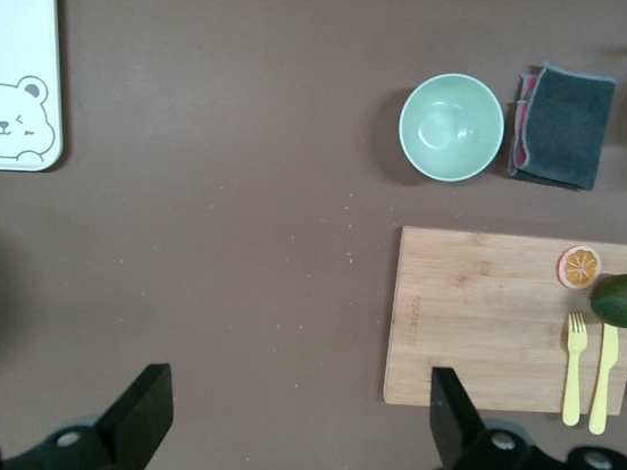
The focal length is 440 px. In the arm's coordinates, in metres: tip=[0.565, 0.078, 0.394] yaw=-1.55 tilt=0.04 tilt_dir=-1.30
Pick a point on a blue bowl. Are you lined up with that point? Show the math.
Blue bowl: at (451, 118)
Going straight down, the gripper lands at: (312, 231)
Gap right in the picture ≈ 0.172 m
Gap up in the picture ≈ 0.136 m
Picture right, in the arm's axes = (cos(yaw), sin(yaw)) = (cos(-1.55), sin(-1.55)) = (0.021, -1.000)
Picture up, in the arm's axes = (-sin(yaw), cos(yaw)) = (1.000, 0.021)
Move = gap right * picture right + gap up * picture up = 0.172 * (0.021, -1.000) + 0.136 * (1.000, 0.021) = (0.140, -0.169) m
Goal = tip + move = (0.565, 0.078) + (0.140, -0.169) = (0.705, -0.091) m
Length of the move = sqrt(0.140^2 + (-0.169)^2) = 0.219 m
Lined up (within 0.02 m)? 0.219 >= 0.02, so no
